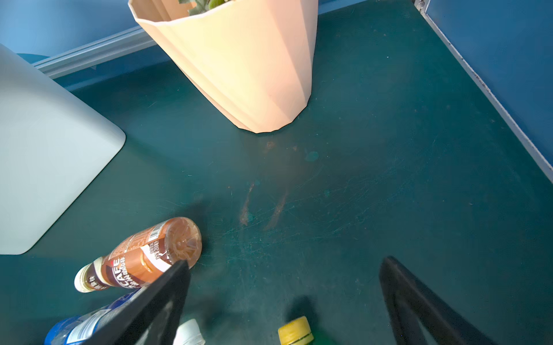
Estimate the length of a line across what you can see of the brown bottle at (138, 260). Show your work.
Physical size ~ 16.1 cm
Endpoints: (75, 287), (200, 234)
Size in the image = sqrt((200 - 75)**2 + (287 - 234)**2) = 136 px
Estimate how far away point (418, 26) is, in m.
0.33
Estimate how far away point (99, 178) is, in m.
0.36
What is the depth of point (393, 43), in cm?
32.9
